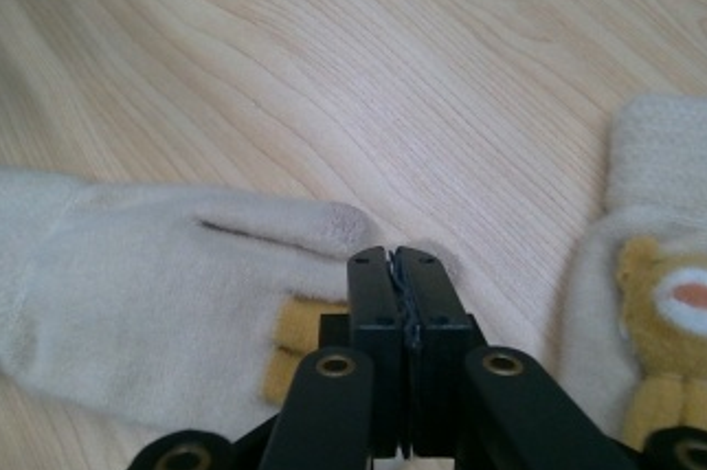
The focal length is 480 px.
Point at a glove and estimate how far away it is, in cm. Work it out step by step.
Location: (104, 291)
Endpoints: (112, 415), (143, 186)
Span in pixels = √((143 − 112)² + (415 − 186)²) = 231 px
True span ≈ 8.0 cm
Distance from the camera = focal length × true span / span in pixels = 480 × 8.0 / 231 = 16.6 cm
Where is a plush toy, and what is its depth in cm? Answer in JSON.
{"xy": [688, 312], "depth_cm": 14.0}
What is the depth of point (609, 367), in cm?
15.4
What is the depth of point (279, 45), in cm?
21.7
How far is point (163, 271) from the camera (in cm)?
15.7
